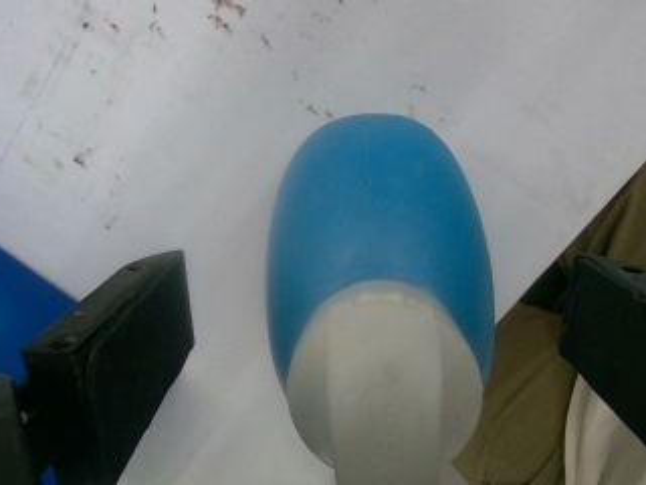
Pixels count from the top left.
Query: Estimate the distance from the camera to the white cap located at [384, 386]. (in millimetres) Roughly is fine. Just the number.
Result: 63
Query: Estimate the distance from the camera to the spot at [55, 306]. (in millimetres) Roughly is fine. Just the number.
Result: 266
Query: Estimate the distance from the camera to the spot at [479, 85]. (in millimetres) Roughly is fine. Just the number.
Result: 233
Query: Estimate the distance from the camera to the spot at [523, 89]. (in millimetres) Roughly is fine. Just the number.
Result: 231
